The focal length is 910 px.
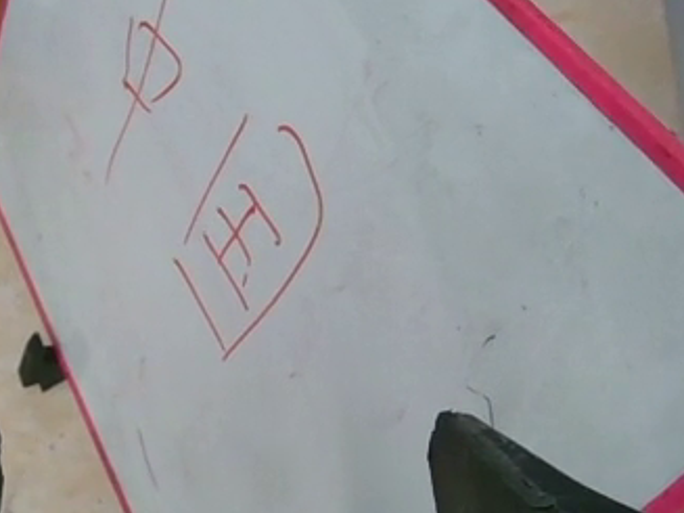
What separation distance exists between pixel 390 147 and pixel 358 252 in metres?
0.034

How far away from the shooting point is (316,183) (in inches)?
11.45

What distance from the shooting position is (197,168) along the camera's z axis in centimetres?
34.6

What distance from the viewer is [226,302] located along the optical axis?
33.6cm

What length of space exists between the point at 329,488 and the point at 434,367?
2.63 inches

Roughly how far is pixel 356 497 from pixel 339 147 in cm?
11.0

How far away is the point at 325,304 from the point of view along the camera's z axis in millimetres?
292

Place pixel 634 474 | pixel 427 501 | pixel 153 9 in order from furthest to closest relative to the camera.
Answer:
pixel 153 9 > pixel 427 501 > pixel 634 474

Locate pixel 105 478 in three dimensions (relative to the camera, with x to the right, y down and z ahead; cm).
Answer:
(-12.3, 11.5, 45.4)

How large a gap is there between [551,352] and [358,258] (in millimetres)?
73

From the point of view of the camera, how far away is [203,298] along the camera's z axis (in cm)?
34.9

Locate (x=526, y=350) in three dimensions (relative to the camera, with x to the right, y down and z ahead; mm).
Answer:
(45, 24, 231)

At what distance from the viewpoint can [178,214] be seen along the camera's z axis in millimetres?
360

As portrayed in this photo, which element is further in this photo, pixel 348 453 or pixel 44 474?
pixel 44 474

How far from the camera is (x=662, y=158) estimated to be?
0.201 metres

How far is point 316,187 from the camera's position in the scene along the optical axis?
0.291 meters

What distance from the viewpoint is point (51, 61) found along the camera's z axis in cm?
44.7

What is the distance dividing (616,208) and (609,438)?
0.053 metres

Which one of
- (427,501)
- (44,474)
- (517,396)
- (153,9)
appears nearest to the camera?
(517,396)

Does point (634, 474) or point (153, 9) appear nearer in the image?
point (634, 474)

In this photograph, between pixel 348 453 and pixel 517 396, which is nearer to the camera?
pixel 517 396

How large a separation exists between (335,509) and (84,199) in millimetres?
215

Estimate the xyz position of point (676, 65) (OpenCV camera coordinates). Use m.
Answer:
(0.194, -0.110, 0.558)
